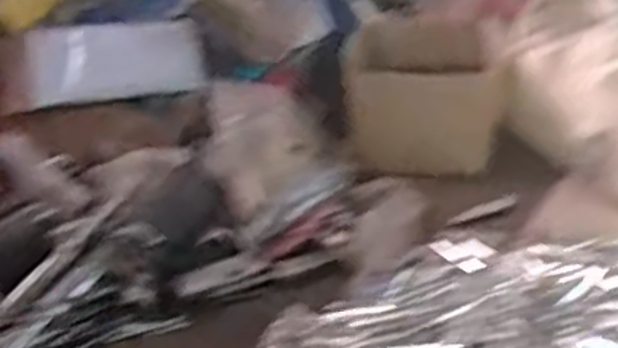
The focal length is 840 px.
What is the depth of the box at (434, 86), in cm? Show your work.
Endpoints: (343, 85), (506, 85)
True size ≈ 16.8 cm
Apparent size = 506 − 343 = 163 px
Depth = focal length × true size / apparent size = 840 × 16.8 / 163 = 86.6 cm
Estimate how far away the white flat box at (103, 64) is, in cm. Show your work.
Endpoints: (22, 72), (202, 53)
True size ≈ 16.0 cm
Apparent size = √((202 − 22)² + (72 − 53)²) = 181 px
Depth = focal length × true size / apparent size = 840 × 16.0 / 181 = 74.3 cm
